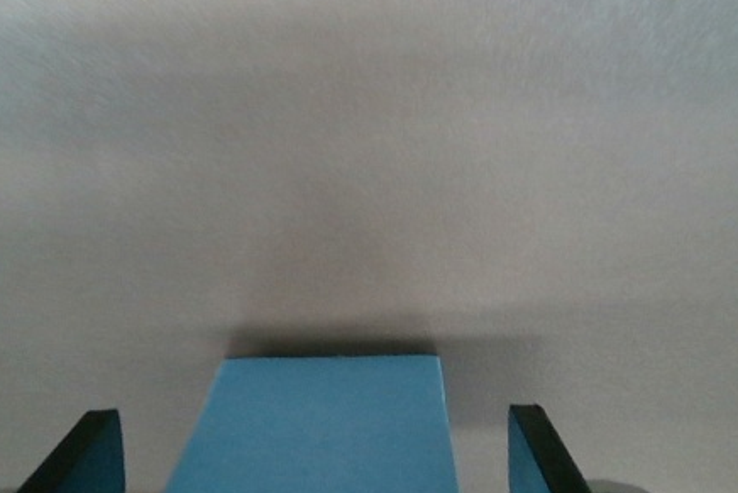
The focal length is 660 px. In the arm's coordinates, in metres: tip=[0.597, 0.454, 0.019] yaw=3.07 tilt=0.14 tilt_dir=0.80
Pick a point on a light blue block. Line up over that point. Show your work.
Light blue block: pixel (313, 483)
Spot straight below the gripper: (316, 419)
Error right in the picture ≈ 0.005 m
Error up in the picture ≈ 0.009 m, after correcting for the viewing angle (in raw pixels, the point is below the landing spot)
Picture right, in the arm's axes = (cos(yaw), sin(yaw)) = (cos(3.07), sin(3.07)) = (-0.997, 0.072)
Picture up, in the arm's axes = (-sin(yaw), cos(yaw)) = (-0.072, -0.997)
Move = error right · picture right + error up · picture up = 0.005 · (-0.997, 0.072) + 0.009 · (-0.072, -0.997) = (-0.006, -0.009) m
Goal = tip + move = (0.597, 0.454) + (-0.006, -0.009) = (0.591, 0.445) m
Length of the move = √((-0.006)² + (-0.009)²) = 0.011 m
Lined up already (within 0.02 m)? 0.011 < 0.02, so yes
